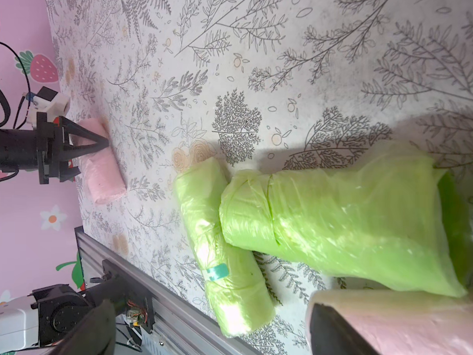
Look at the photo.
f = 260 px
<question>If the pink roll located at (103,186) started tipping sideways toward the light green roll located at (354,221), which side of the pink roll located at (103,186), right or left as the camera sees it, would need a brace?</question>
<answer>right</answer>
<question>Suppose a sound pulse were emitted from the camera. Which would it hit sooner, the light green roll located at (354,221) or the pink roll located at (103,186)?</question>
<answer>the light green roll</answer>
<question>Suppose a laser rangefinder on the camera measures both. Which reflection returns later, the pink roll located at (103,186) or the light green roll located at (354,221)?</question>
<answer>the pink roll</answer>
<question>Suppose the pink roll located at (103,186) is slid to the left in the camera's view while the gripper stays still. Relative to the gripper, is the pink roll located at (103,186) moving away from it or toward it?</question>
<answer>away from it</answer>
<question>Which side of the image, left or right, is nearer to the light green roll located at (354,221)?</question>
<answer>right</answer>
